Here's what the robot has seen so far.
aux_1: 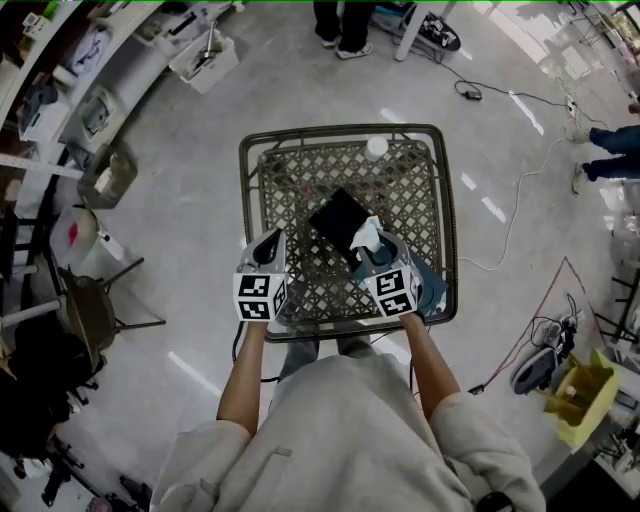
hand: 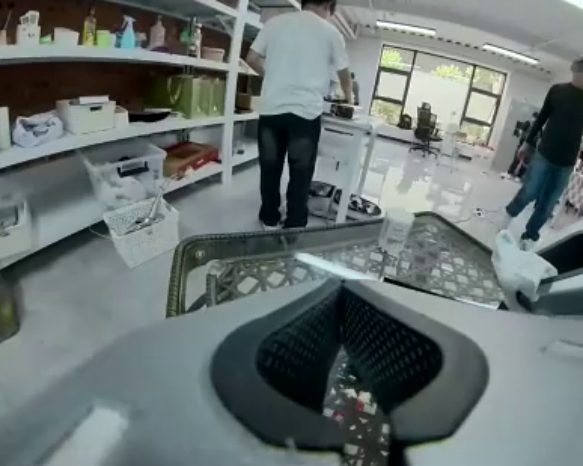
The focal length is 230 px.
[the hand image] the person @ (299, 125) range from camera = 1.1 meters
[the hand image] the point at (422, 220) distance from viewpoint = 0.5 meters
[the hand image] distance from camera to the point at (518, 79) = 2.8 meters
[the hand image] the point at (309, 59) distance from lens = 0.9 meters
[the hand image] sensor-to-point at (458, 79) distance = 3.5 meters
